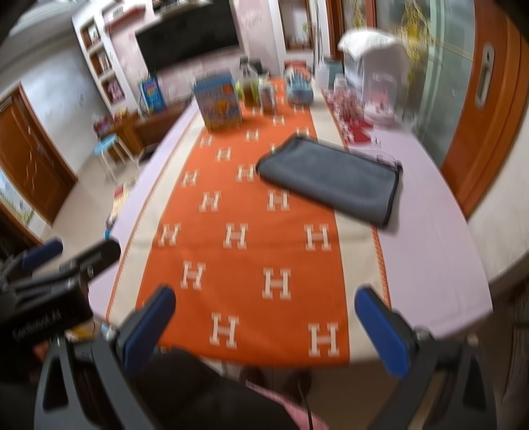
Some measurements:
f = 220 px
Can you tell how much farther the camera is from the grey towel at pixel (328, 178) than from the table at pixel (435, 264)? The grey towel at pixel (328, 178) sits 5.8 inches further back.
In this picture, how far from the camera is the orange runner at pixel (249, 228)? Depth: 15.7 inches.
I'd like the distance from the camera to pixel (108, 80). 69.6 inches or so.
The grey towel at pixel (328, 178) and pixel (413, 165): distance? About 10.2 inches apart.
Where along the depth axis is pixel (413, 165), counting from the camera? Its depth is about 17.6 inches.
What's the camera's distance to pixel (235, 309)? Maybe 12.1 inches.
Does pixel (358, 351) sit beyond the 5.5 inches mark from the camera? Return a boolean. True
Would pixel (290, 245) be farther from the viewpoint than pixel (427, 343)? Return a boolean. True
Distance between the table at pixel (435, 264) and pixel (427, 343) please I get 13.4 inches.
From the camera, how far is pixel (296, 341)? 10.4 inches.
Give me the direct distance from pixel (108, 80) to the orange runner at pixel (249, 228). Around 117.0 inches, point to point.
